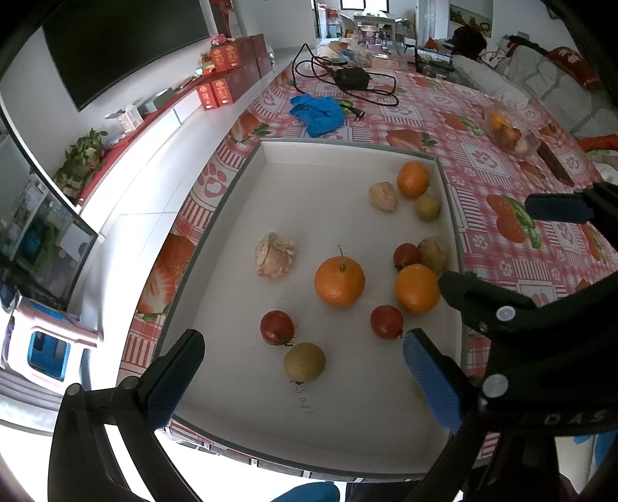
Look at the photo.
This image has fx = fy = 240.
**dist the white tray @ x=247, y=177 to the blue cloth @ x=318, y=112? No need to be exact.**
192 mm

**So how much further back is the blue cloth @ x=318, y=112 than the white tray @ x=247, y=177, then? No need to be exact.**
84 mm

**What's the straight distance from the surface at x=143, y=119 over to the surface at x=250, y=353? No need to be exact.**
1946 mm

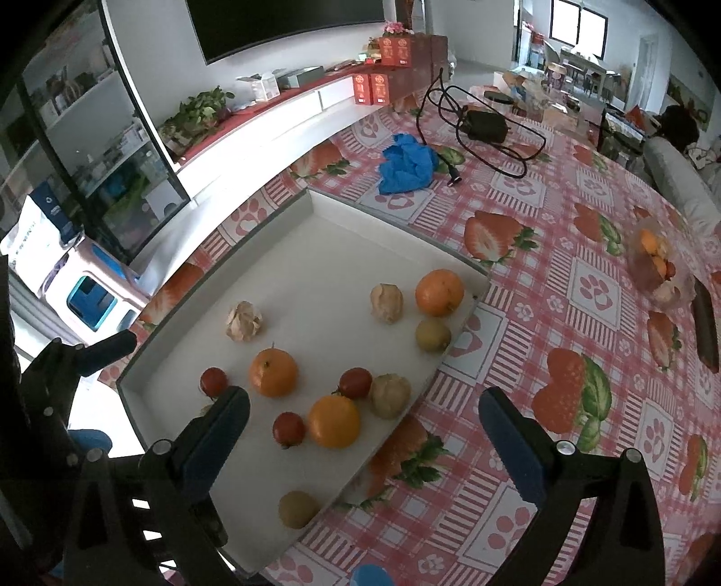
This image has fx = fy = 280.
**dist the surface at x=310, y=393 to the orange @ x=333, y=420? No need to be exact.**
44 mm

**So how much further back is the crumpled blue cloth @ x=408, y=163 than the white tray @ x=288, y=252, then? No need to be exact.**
51 mm

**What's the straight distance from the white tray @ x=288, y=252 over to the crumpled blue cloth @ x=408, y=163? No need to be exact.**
195 mm

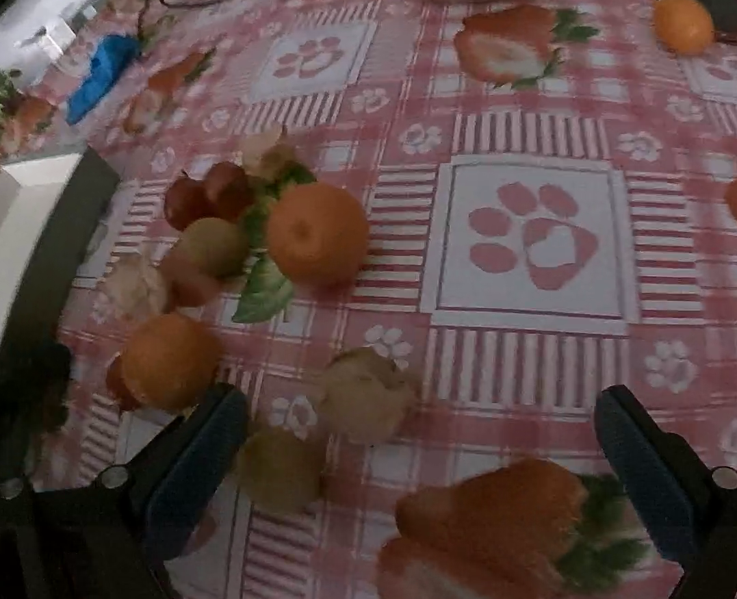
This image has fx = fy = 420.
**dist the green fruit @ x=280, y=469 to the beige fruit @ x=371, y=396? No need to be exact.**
38 mm

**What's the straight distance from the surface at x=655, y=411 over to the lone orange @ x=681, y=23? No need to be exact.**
189 mm

